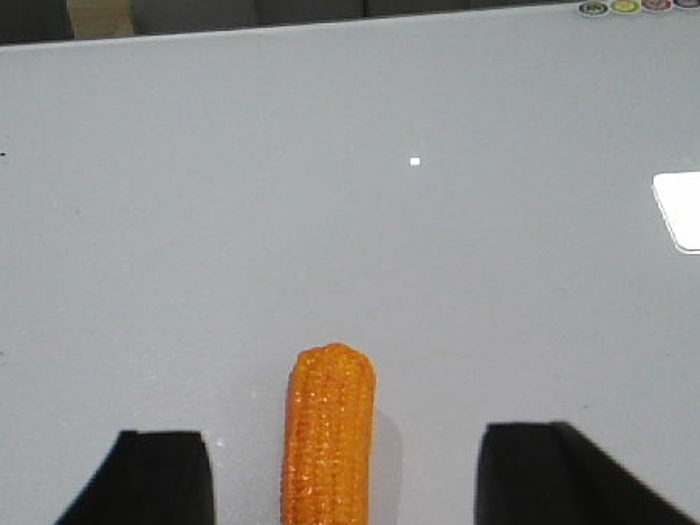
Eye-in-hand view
(1) Let me know the depth of the spot at (130, 445).
Options: 22.4 centimetres | 10.5 centimetres
Solution: 10.5 centimetres
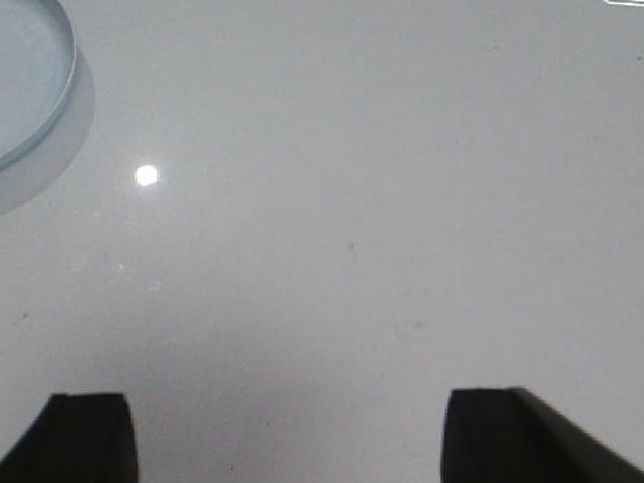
(2) Let me know the depth of the spot at (73, 450).
Options: 17.1 centimetres | 9.2 centimetres
Solution: 9.2 centimetres
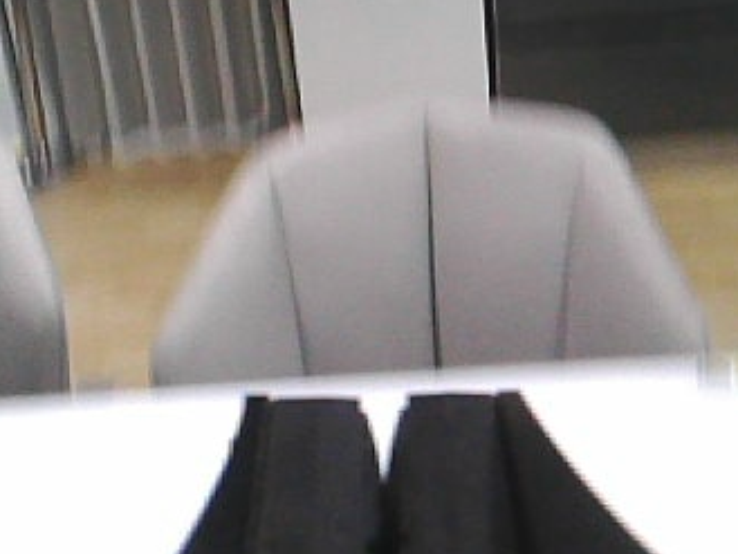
(3) Let me know the depth of the spot at (380, 247).
Options: 155.6 centimetres | 103.2 centimetres | 68.4 centimetres
Solution: 103.2 centimetres
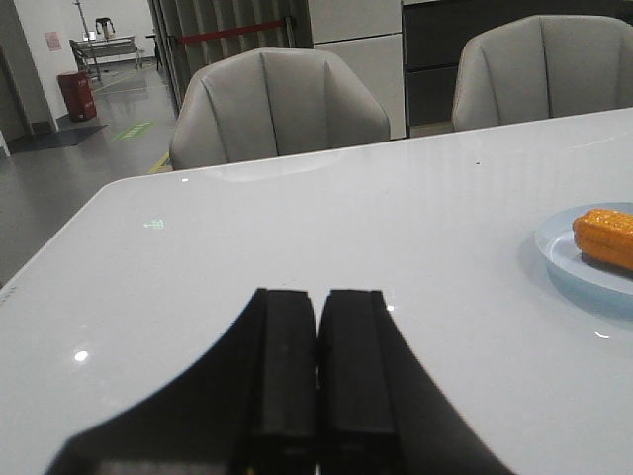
(4) Let me know the depth of the spot at (523, 169).
Options: 41.8 centimetres | 69.1 centimetres | 25.3 centimetres | 15.3 centimetres
Solution: 69.1 centimetres
